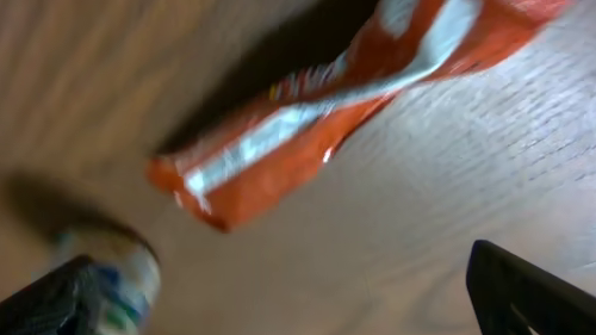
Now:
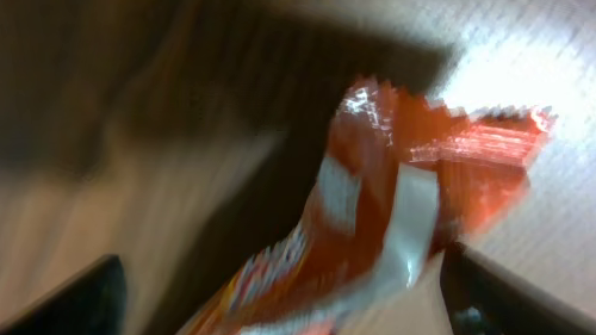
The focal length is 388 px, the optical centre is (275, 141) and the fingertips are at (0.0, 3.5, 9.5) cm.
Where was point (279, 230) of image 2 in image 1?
[325, 57]
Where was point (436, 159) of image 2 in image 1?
out of view
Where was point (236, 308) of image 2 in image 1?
[278, 99]
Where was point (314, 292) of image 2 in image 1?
[351, 84]
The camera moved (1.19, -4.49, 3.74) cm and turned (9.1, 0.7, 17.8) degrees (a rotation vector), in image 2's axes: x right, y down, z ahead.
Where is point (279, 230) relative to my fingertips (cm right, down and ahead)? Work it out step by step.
Match in image 1: (325, 57)
Lens distortion: small
Without the rotation = (325, 57) rotated by (-9.1, -0.7, -17.8) degrees = (301, 109)
Parallax in y = 109 − 230 = -121 px
Pixels from centre = 109 − 141 = -32 px
Depth = (focal length × move down − pixels from centre × move ahead) ÷ parallax = (388 × (-4.49) − (-32) × 3.74) ÷ (-121) = (-1742.12 − (-119.68)) ÷ (-121) = -1622.44 ÷ (-121) = 13.4 cm
Right of the camera = (x − centre x) × depth ÷ focal length = (279 − 275) × 13.4 ÷ 388 = 0.1 cm
Down from the camera = (y − centre y) × depth ÷ focal length = (230 − 141) × 13.4 ÷ 388 = 3.1 cm
From the fingertips = (right, down, depth) − fingertips = (0.1, 3.1, 13.4) − (0.0, 3.5, 9.5) = (0.1, -0.4, 3.9) cm
Is that point where the fingertips would close? no
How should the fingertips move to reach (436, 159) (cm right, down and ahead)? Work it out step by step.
Match in image 1: out of view, so can't triangulate
Estimated depth ≈ 7.9 cm
Right of the camera = (x − centre x) × depth ÷ focal length = (436 − 275) × 7.9 ÷ 388 = 3.3 cm
Down from the camera = (y − centre y) × depth ÷ focal length = (159 − 141) × 7.9 ÷ 388 = 0.4 cm
From the fingertips = (right, down, depth) − fingertips = (3.3, 0.4, 7.9) − (0.0, 3.5, 9.5) = (3.3, -3.1, -1.6) cm
Is that point where the fingertips would close? no
